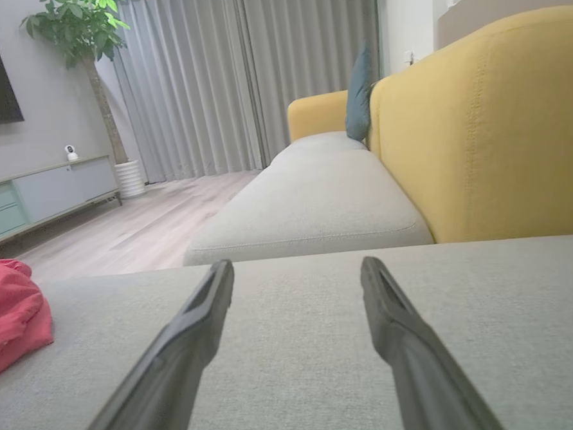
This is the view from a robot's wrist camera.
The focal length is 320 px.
If I'm looking through this camera, how far away is the potted plant at 80,30, in m? A rough figure will do.
Around 2.9 metres
I'd like the distance from the camera to the spot at pixel 154,120. Answer in m. A rough figure will do.
Around 4.0 metres
I'd like the distance from the camera to the spot at pixel 334,147. Answer in m. A rough figure will do.
Around 1.7 metres
How far away does the spot at pixel 148,222 sit from the point where this was shot, in m? A rough figure will do.
Around 2.3 metres
How far from the camera would you say the spot at pixel 363,20 is, in m? A rough figure will do.
Around 3.4 metres
Range to the spot at pixel 139,326, in m? A rough figure will do.
Around 0.4 metres
Give me the depth of the spot at pixel 24,369. Answer in m. A rough figure will do.
Around 0.3 metres
Distance from the spot at pixel 148,222 to the potted plant at 80,30, in m? A rough figure will do.
Around 2.0 metres
